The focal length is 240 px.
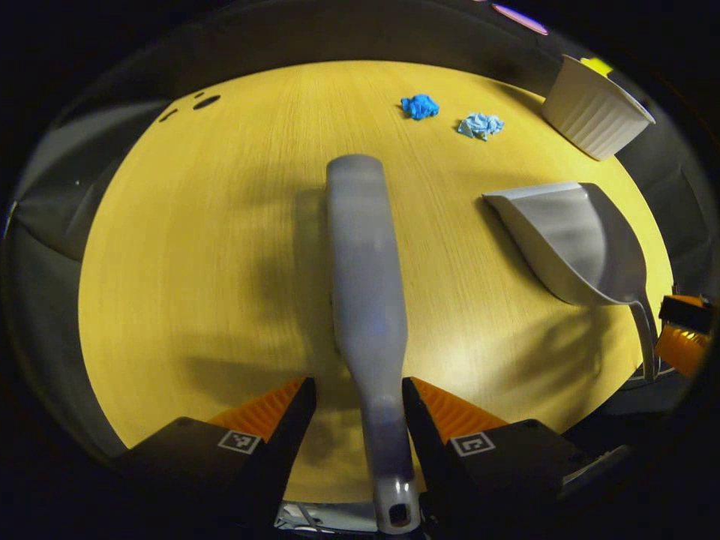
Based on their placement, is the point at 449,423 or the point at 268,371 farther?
the point at 268,371

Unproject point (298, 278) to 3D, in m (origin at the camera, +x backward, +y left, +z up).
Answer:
(-0.160, 0.042, -0.007)

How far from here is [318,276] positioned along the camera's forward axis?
0.161 m

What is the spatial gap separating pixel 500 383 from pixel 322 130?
30.8 cm

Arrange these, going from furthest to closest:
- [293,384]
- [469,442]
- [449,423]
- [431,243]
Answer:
[431,243], [293,384], [449,423], [469,442]

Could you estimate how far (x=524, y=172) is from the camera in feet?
0.680

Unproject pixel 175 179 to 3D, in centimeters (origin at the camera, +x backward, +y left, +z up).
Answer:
(-18.8, 20.3, 11.4)

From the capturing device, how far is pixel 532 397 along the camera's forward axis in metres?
0.138

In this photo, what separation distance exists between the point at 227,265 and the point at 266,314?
0.176 ft

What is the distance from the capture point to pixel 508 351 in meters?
0.150

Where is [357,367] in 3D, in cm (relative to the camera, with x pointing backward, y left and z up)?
(-10.4, 0.1, -5.2)

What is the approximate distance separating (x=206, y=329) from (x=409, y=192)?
0.661ft

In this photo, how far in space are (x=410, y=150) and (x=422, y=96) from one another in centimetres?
10.4

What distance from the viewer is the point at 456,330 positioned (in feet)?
0.509

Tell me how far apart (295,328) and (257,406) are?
0.218 ft

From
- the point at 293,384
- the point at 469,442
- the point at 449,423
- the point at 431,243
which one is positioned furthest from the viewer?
the point at 431,243

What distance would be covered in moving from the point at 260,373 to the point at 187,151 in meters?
0.291

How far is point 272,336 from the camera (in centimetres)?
14.8

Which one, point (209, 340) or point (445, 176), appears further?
point (445, 176)

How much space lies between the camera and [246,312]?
151mm

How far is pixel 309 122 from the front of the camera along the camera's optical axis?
0.695 ft

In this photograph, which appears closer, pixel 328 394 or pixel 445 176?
pixel 328 394

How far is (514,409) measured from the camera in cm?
13.5
